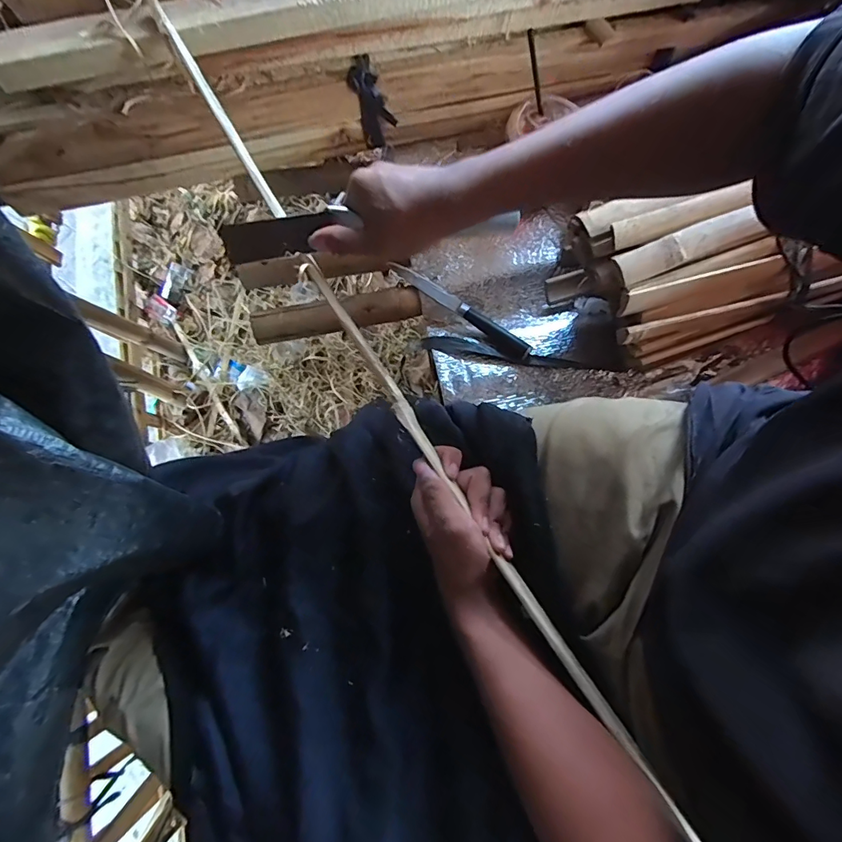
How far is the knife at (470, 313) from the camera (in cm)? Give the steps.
Opposite edges: (391, 267), (528, 357)
Actual size across the view ≈ 21.8 cm
Size in the image = sqrt((528 - 391)^2 + (357 - 267)^2) = 164 px
Focal length ≈ 450 px
Distance = focal length * actual size / size in the image = 450 * 21.8 / 164 = 59.8 cm
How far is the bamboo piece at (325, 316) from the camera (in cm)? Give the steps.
Opposite edges: (251, 330), (420, 300)
Actual size across the view ≈ 23.8 cm
Size in the image = sqrt((420 - 251)^2 + (330 - 300)^2) = 172 px
Distance = focal length * actual size / size in the image = 450 * 23.8 / 172 = 62.3 cm
